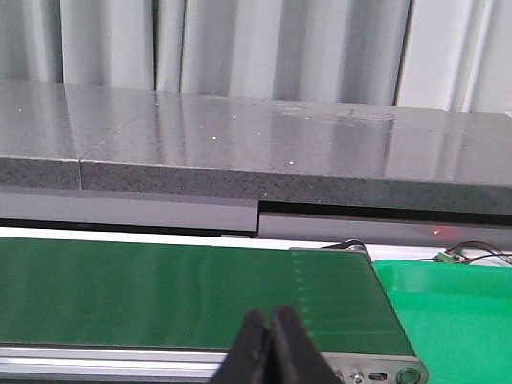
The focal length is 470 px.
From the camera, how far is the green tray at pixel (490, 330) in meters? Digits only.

0.467

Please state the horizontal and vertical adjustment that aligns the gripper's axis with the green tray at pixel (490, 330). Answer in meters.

0.216 to the right / 0.198 down

